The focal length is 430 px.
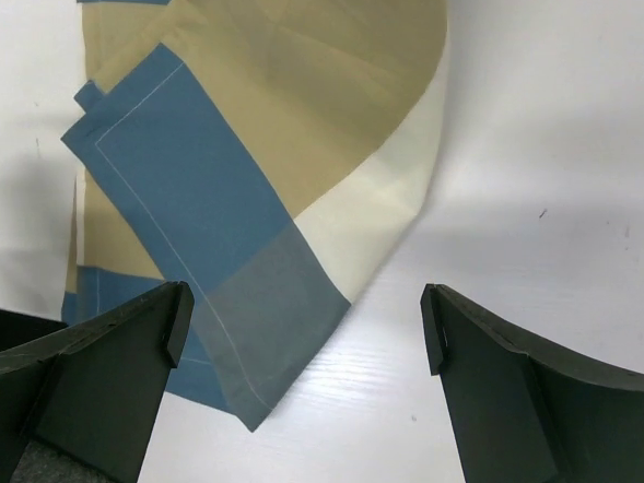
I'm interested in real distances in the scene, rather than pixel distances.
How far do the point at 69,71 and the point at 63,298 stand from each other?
7.12 inches

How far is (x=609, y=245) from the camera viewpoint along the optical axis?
0.818 ft

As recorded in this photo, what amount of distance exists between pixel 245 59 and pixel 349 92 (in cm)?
7.4

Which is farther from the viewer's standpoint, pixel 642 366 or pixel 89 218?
pixel 89 218

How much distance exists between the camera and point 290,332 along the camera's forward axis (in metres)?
0.30

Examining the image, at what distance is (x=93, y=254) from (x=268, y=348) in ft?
0.53

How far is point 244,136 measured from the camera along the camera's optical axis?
29.2 centimetres

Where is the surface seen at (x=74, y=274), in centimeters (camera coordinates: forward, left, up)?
(34.6, 20.1, -2.7)

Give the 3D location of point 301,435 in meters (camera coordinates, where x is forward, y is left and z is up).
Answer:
(0.318, 0.015, -0.144)

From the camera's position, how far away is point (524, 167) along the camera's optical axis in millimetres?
254

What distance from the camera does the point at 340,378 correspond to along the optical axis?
30.3cm

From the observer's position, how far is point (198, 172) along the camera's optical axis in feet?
1.00

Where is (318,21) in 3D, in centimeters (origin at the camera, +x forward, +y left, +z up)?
(26.8, 0.2, 13.9)

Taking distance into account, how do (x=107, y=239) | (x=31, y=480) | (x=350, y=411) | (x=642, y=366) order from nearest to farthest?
(x=31, y=480) → (x=642, y=366) → (x=350, y=411) → (x=107, y=239)

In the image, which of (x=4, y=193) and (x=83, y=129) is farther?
(x=4, y=193)

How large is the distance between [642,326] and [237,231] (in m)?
0.26

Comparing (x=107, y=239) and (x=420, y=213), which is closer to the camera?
(x=420, y=213)

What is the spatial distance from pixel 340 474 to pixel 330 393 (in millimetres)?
64

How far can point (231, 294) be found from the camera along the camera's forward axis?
1.026 ft

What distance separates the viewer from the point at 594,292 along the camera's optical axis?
0.26 m

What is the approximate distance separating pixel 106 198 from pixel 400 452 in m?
0.29

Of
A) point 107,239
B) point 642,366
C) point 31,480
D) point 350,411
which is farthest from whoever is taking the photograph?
point 107,239

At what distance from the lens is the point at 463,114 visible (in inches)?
10.16
